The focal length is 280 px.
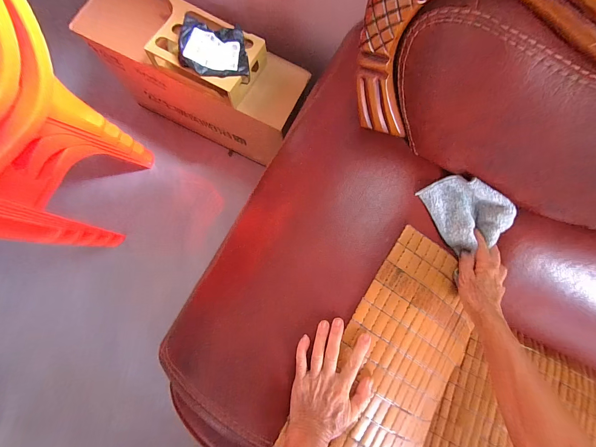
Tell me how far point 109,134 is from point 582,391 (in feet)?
4.414

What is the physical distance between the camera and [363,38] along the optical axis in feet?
1.188

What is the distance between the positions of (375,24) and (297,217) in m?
0.282

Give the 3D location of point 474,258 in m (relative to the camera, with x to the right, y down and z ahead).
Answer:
(0.275, 0.055, 0.422)

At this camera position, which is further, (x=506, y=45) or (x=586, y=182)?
(x=586, y=182)

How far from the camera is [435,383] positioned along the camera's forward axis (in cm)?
43.4

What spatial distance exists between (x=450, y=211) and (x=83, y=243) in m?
0.968

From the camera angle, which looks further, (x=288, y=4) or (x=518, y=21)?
(x=288, y=4)

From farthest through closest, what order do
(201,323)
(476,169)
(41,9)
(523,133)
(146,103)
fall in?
(41,9), (146,103), (201,323), (476,169), (523,133)

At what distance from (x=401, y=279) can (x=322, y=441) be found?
9.50 inches

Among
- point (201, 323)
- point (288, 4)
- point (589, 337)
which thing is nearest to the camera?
point (201, 323)

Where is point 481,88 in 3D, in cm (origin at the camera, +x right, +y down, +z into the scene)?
(22.3, -16.4, 33.0)

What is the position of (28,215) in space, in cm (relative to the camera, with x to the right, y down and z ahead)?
(-62.7, -1.9, 66.5)

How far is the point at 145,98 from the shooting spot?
934 mm

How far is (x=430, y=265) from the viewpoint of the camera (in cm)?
42.6

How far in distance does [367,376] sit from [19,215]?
31.92 inches

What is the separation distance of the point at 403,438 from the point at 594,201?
427mm

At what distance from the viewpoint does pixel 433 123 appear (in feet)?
1.296

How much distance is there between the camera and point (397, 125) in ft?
1.437

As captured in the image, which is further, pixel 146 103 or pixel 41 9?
pixel 41 9

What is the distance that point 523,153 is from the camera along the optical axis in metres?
0.359

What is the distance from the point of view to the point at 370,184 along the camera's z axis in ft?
1.485

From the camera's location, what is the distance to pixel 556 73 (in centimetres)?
29.2
